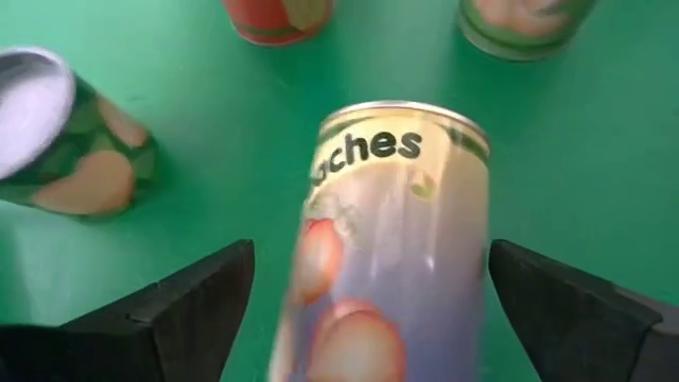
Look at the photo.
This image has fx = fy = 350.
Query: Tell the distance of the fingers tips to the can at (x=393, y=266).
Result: 16 mm
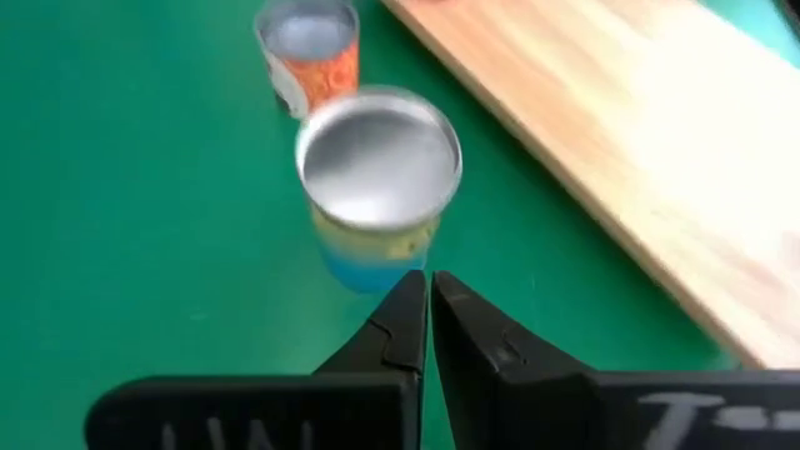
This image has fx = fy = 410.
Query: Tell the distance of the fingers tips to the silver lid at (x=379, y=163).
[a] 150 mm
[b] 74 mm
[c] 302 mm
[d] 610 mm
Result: b
